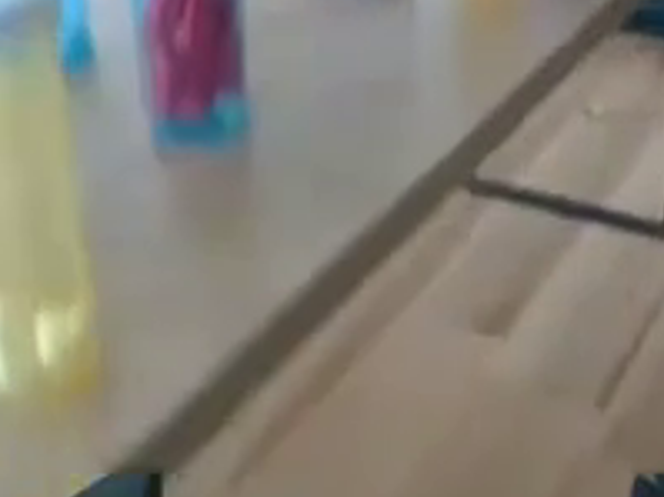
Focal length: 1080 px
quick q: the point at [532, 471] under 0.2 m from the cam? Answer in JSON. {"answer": false}
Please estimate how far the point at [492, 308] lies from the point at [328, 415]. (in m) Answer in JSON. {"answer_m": 0.093}
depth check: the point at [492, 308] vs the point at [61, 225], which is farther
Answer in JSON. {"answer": "point at [492, 308]"}
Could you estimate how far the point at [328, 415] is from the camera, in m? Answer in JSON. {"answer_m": 0.380}
